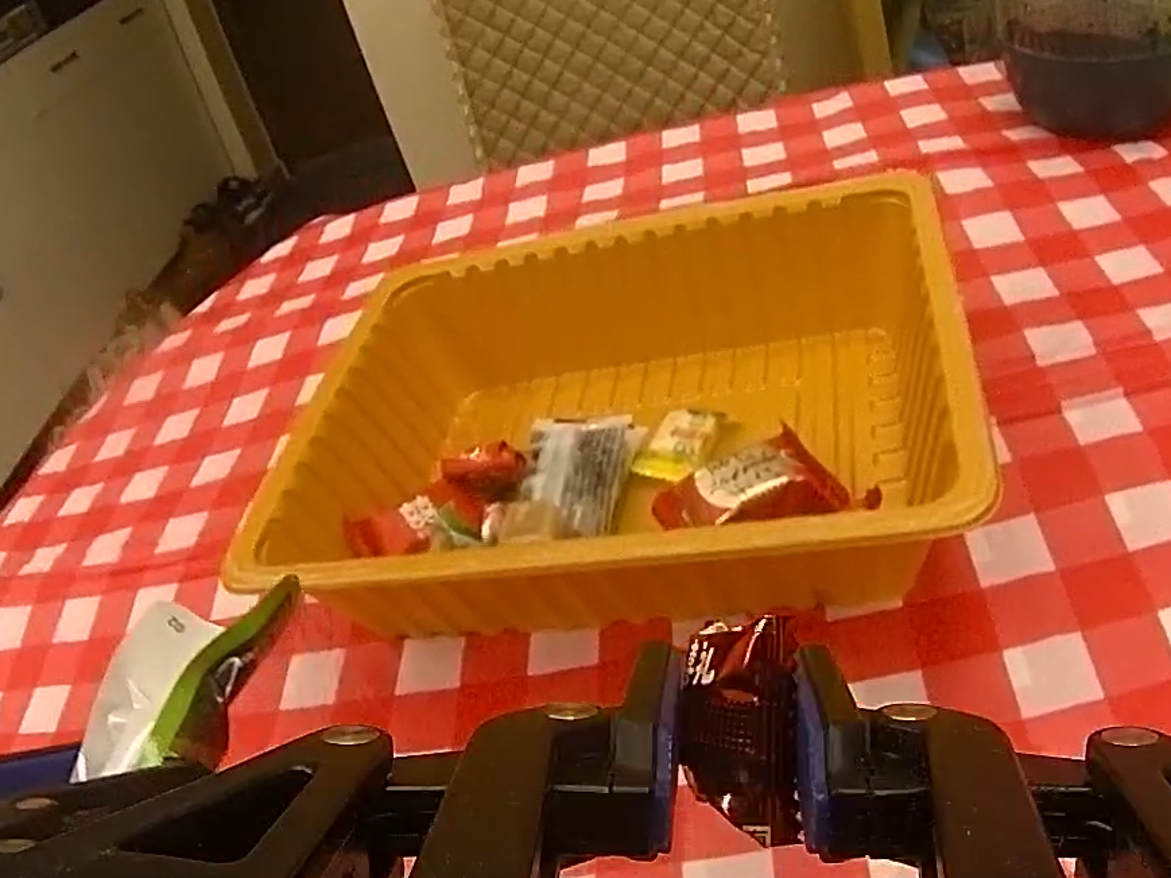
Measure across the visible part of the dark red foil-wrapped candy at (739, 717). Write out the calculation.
Physical size ~ 2.7 cm
Edges: (737, 624), (742, 830)
Apparent size = sqrt((742 - 737)**2 + (830 - 624)**2) = 206 px
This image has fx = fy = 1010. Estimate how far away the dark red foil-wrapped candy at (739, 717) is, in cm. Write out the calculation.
Distance = focal length * physical size / apparent size = 1010 * 2.7 / 206 = 13.2 cm
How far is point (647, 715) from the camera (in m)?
0.101
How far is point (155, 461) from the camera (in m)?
0.528
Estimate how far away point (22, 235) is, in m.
2.002
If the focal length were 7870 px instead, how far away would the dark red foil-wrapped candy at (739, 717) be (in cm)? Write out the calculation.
Distance = focal length * physical size / apparent size = 7870 * 2.7 / 206 = 103.2 cm
